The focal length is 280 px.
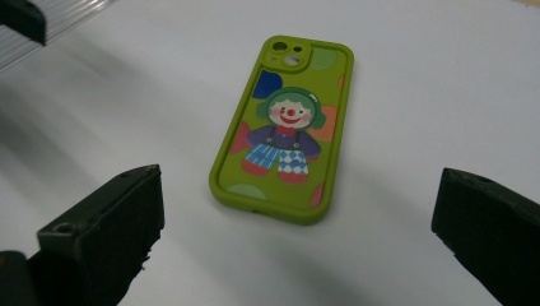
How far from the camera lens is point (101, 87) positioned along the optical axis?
232 millimetres

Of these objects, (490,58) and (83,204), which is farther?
(490,58)

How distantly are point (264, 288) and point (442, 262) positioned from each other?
0.323ft

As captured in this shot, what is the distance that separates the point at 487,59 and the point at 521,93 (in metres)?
0.04

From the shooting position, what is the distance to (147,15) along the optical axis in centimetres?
28.0

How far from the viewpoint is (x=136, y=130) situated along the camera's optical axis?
0.21 m

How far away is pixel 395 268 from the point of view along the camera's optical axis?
150 mm

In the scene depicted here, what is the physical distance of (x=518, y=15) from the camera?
246 millimetres

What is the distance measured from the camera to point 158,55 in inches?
9.75

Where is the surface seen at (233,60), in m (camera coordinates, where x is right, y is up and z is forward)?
(-0.031, 0.081, 0.239)

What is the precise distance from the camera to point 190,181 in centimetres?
18.3

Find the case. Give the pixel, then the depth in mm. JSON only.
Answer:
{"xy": [284, 128], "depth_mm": 188}

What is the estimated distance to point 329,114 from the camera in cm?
19.2

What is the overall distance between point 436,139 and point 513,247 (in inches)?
5.49

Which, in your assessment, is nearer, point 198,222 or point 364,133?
point 198,222

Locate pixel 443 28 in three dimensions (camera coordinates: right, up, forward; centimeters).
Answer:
(15.6, 11.2, 24.5)

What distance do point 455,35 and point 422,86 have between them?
0.07 metres

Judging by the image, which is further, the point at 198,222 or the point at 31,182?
the point at 31,182
